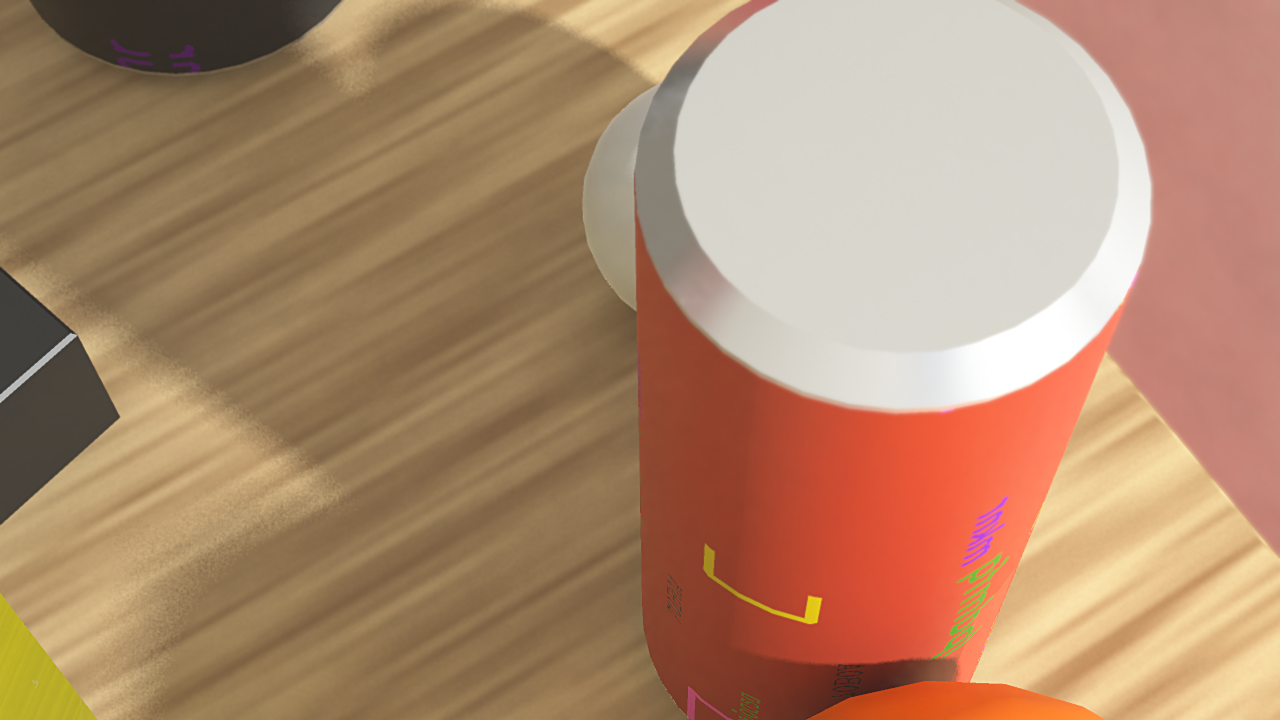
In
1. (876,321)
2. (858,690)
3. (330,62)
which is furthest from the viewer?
(330,62)

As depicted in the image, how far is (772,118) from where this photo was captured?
0.22 m

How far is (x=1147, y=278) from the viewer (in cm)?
86.3

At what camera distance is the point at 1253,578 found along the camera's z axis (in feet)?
1.11

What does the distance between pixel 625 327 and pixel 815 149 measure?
0.14 m

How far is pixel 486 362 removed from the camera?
0.36 metres

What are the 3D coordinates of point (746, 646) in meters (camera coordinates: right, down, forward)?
(0.014, 0.037, 0.278)

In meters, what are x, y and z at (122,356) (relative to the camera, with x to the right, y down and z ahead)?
(-0.087, -0.001, 0.357)

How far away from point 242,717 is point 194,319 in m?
0.07

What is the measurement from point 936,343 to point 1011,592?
14.0 centimetres

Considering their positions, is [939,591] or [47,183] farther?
[47,183]

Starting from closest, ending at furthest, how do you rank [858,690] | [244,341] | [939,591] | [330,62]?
[939,591] → [858,690] → [244,341] → [330,62]

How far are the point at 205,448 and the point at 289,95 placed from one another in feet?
0.23

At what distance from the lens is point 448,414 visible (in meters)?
0.35

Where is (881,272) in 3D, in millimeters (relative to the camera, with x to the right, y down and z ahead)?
(24, -9, 209)

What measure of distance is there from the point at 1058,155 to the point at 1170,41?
1.872 ft

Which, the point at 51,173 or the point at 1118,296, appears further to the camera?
the point at 51,173

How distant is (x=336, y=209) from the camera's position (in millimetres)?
369

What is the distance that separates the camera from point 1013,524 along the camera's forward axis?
250mm

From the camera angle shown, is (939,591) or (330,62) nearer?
(939,591)

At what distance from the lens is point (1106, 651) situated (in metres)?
0.33

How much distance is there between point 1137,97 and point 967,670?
20.96 inches

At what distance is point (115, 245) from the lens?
1.202 ft
